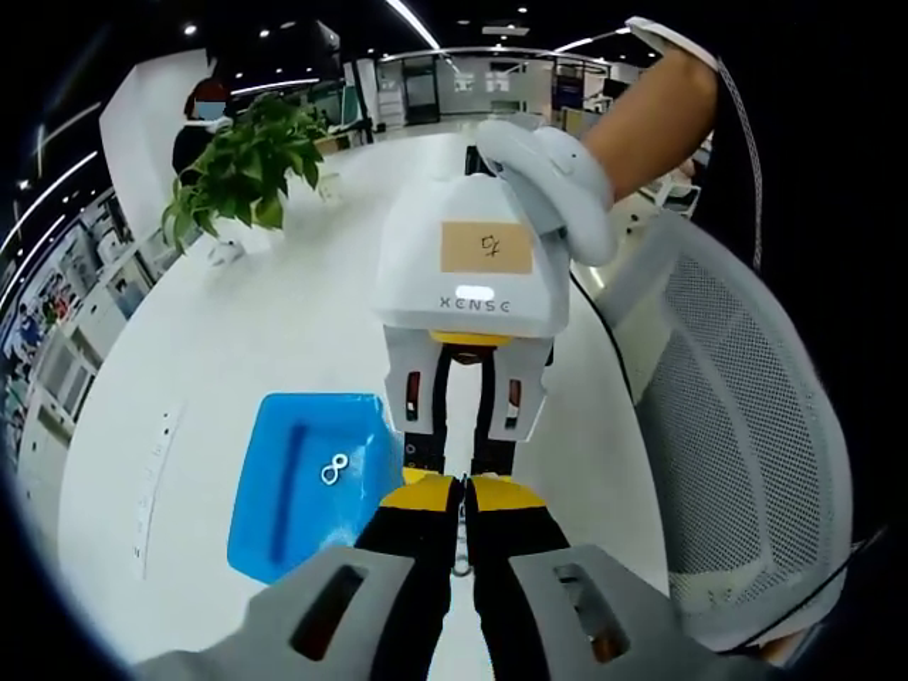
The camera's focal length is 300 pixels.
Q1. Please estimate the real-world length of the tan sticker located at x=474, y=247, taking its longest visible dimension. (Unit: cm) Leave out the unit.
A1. 2.5

